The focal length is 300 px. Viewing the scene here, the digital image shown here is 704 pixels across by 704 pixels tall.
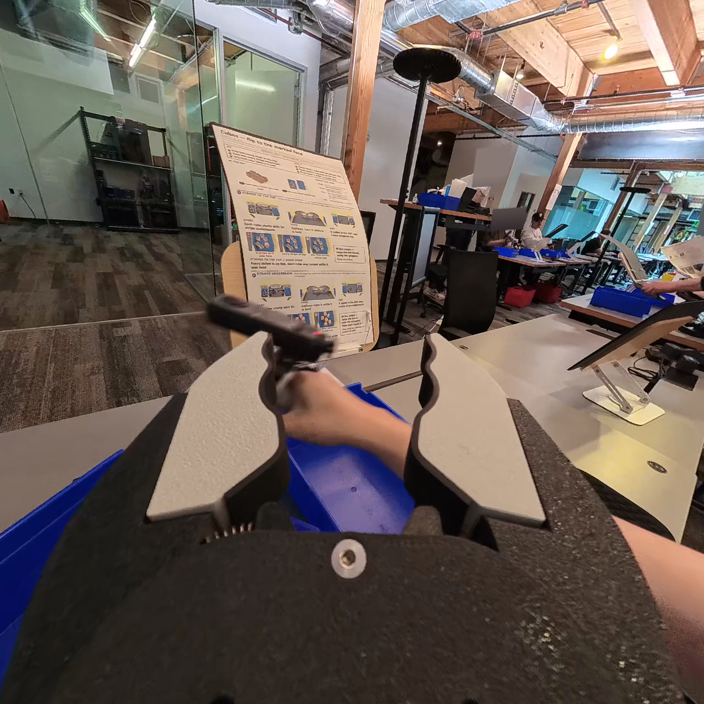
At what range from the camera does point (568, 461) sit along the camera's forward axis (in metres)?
0.072

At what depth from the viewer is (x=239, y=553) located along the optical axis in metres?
0.049

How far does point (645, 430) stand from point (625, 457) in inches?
10.66

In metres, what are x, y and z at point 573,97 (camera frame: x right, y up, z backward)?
(3.414, 3.922, -4.549)

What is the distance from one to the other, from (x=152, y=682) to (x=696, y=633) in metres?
0.339

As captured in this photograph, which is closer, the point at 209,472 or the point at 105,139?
the point at 209,472

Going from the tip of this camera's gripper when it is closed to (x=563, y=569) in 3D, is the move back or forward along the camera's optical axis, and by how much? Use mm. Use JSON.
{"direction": "back", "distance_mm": 92}

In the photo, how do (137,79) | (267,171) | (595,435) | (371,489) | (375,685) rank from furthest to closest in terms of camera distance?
(137,79) → (595,435) → (267,171) → (371,489) → (375,685)

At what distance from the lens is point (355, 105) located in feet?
8.899

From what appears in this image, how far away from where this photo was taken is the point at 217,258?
4.270 meters

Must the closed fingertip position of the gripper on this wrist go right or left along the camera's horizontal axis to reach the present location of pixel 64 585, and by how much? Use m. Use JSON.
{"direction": "left", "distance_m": 0.047}

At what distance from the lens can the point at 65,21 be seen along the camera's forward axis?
386.0cm

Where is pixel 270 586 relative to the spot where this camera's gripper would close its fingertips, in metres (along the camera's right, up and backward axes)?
(-0.012, -0.044, 0.098)

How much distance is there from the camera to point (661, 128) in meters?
4.313

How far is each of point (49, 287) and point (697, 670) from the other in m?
4.177

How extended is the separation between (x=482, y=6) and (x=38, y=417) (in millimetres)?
4026

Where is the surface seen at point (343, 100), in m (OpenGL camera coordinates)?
(-0.130, 3.646, -4.279)

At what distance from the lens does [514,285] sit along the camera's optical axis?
4819 mm

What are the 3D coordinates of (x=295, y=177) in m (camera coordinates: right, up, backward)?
(-0.112, 0.349, -0.590)

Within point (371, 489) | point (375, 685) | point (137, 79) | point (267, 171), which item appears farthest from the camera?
point (137, 79)

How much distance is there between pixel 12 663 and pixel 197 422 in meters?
0.046

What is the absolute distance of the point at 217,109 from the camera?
10.512ft

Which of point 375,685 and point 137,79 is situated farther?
point 137,79

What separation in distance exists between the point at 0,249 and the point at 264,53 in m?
3.916

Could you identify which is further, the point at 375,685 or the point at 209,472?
the point at 209,472

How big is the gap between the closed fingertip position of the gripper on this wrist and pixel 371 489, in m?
0.438

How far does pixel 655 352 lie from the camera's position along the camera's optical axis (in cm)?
141.4
